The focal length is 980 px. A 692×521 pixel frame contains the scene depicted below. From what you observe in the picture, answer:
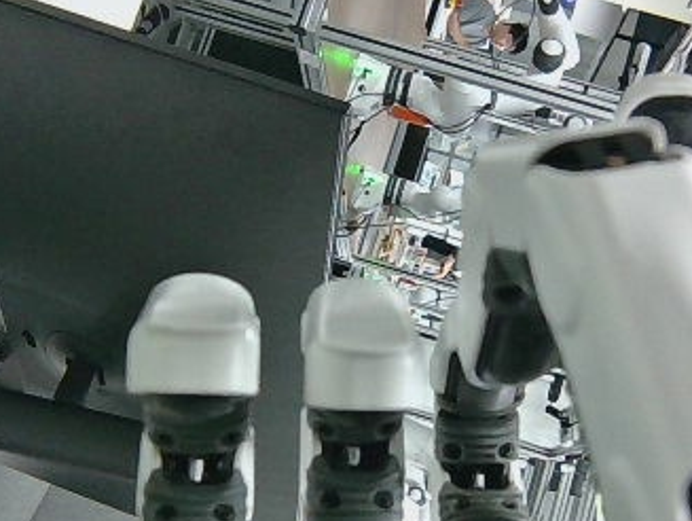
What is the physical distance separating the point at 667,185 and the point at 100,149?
467 mm

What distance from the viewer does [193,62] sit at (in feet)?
1.600

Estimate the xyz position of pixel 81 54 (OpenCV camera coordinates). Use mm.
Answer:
(-132, -103, 507)

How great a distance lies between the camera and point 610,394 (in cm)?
10.2

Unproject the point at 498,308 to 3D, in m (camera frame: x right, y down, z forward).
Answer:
(0.022, 0.007, 0.144)

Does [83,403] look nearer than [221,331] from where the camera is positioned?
No

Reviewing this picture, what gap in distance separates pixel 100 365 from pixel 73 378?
0.076 ft

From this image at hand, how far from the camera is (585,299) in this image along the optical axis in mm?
107

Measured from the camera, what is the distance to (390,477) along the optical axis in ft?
0.662

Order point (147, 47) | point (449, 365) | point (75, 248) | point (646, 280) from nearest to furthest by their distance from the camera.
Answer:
point (646, 280) → point (449, 365) → point (147, 47) → point (75, 248)

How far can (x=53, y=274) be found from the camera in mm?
633

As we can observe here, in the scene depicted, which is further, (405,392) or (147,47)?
(147,47)

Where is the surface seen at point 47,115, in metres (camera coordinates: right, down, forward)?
(-0.159, -0.077, 0.540)

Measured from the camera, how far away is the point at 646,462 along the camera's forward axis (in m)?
0.096

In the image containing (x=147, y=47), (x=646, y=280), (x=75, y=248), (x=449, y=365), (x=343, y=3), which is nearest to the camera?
(x=646, y=280)

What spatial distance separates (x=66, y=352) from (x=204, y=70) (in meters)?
0.286

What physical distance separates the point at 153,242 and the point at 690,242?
1.626 feet

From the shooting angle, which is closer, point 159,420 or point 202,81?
point 159,420

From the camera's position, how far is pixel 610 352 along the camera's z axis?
0.103m

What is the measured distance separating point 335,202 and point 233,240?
0.236 ft

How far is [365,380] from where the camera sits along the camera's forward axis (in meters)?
0.187

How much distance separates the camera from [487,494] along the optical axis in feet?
0.609

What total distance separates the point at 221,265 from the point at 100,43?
14.1 centimetres
